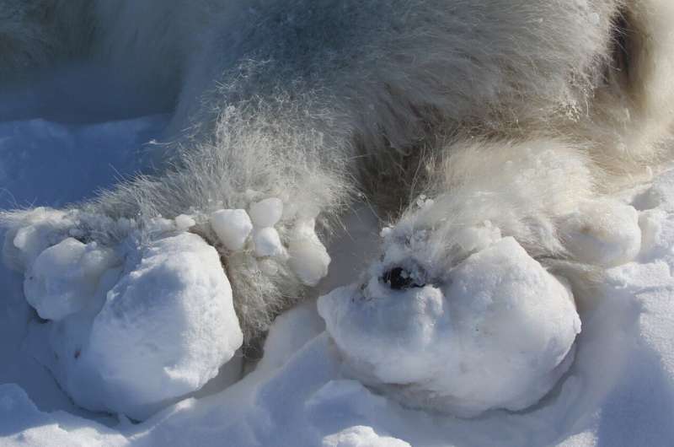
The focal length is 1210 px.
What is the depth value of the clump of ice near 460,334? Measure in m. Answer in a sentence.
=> I'd say 1.32 m.
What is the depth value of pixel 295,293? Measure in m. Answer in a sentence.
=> I'd say 1.47 m.
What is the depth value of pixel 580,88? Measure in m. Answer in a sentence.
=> I'd say 1.55 m.
